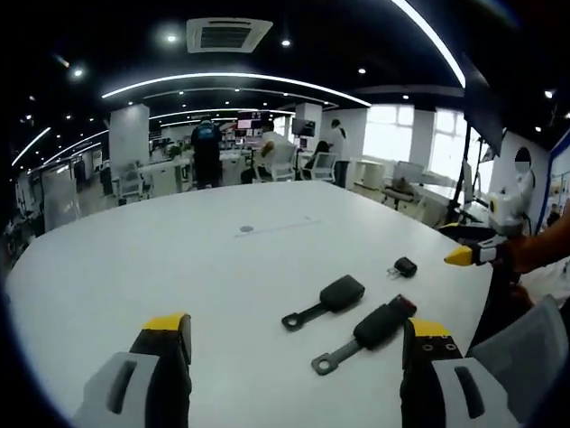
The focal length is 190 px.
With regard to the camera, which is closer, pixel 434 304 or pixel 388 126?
pixel 434 304

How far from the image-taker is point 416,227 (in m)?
0.670

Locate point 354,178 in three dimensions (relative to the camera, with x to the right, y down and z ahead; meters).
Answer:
(1.759, -0.928, 4.593)

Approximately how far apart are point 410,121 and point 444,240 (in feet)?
15.619

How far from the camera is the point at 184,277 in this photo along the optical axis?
1.149 ft

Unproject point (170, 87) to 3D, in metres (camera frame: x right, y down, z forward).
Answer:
(-3.027, -3.426, 3.586)

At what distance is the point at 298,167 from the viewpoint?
3.601 metres

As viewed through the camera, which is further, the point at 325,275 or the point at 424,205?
the point at 424,205

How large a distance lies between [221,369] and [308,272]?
268 mm

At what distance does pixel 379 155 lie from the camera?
4.807 metres

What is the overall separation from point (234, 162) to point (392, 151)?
13.044 ft

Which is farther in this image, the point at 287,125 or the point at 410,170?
the point at 287,125

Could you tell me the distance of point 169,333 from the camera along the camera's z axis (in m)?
0.067

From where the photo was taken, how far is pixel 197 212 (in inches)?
28.10

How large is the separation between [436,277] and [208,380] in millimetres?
529

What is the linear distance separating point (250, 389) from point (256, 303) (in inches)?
6.19

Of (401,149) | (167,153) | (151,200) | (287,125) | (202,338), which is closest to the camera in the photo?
(202,338)

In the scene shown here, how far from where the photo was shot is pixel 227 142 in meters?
3.785

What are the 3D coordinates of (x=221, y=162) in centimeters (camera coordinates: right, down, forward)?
(-110.4, -91.3, 313.3)

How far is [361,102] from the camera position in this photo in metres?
4.692

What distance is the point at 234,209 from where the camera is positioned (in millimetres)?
758

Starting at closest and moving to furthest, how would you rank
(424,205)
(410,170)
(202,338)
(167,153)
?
1. (202,338)
2. (424,205)
3. (410,170)
4. (167,153)

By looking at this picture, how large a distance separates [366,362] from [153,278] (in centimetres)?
43.3
